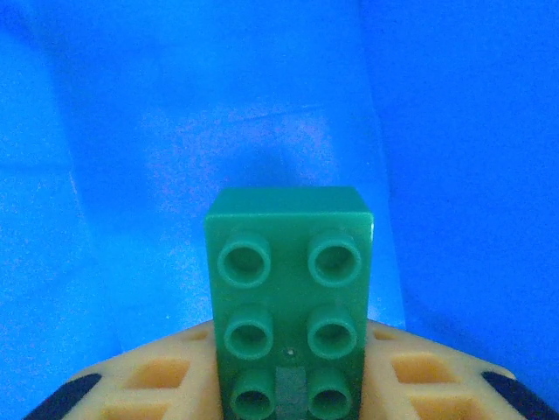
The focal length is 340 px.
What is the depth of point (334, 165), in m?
0.144
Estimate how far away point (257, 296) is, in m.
0.071
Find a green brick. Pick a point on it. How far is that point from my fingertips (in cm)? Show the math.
Where the fingertips would meet: pixel (288, 339), depth ~ 9.3 cm
Green brick: pixel (290, 248), depth ~ 6.8 cm
Ahead = object depth - fingertip depth = 6.8 - 9.3 = -2.5 cm
Right of the fingertips ~ 0.0 cm
Down from the fingertips ~ -2.7 cm
Total distance = sqrt(ahead**2 + right**2 + down**2) = sqrt((-2.5)**2 + 0.0**2 + (-2.7)**2) = 3.7 cm
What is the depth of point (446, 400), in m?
0.057
